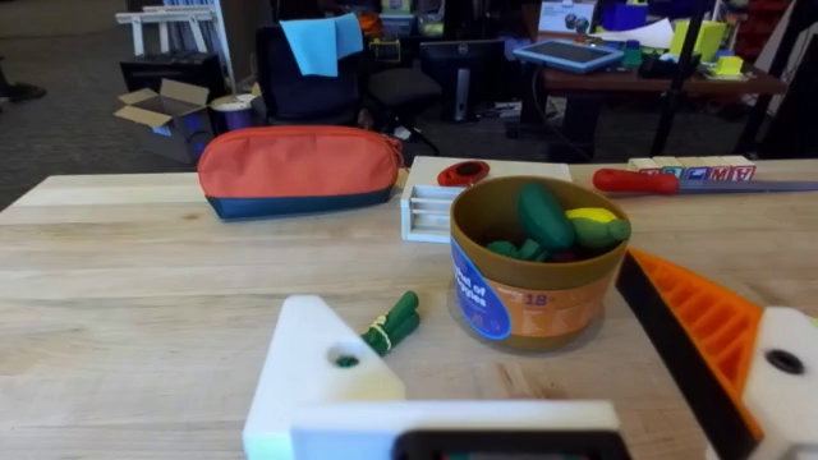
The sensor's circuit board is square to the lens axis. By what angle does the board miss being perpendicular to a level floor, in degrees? 33 deg.
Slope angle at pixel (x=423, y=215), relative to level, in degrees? 82 deg.
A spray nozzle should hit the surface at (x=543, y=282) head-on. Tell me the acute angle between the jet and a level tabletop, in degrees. 3 deg.
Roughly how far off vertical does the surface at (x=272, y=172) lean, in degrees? 20 deg.
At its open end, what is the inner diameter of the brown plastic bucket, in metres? 0.131 m.
